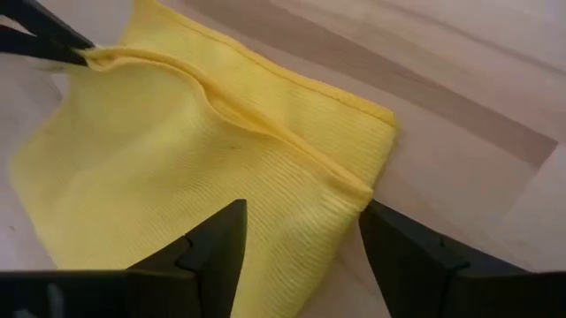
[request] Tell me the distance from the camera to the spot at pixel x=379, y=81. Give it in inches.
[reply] 5.6 in
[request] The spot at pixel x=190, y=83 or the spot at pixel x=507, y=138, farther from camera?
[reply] the spot at pixel x=190, y=83
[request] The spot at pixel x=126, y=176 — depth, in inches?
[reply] 6.6 in
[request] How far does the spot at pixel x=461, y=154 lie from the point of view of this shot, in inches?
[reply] 4.8 in
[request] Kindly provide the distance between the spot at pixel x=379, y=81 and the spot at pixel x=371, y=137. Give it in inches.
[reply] 1.2 in
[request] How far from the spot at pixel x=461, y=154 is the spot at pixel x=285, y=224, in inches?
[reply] 3.2 in
